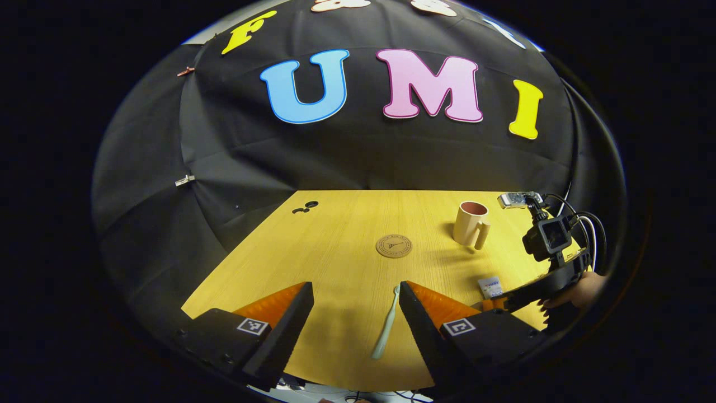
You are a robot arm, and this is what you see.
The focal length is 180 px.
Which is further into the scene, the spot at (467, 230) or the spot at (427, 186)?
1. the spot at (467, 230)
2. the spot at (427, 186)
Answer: 2
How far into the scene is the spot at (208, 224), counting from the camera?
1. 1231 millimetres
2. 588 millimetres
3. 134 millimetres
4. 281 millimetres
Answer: 2
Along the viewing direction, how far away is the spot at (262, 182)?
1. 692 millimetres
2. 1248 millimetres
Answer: 1
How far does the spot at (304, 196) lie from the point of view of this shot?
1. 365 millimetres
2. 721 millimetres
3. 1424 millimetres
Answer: 2
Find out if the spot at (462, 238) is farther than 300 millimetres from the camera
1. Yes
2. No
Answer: 1
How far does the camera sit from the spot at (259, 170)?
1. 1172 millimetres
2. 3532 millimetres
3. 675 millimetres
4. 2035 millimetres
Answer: 3
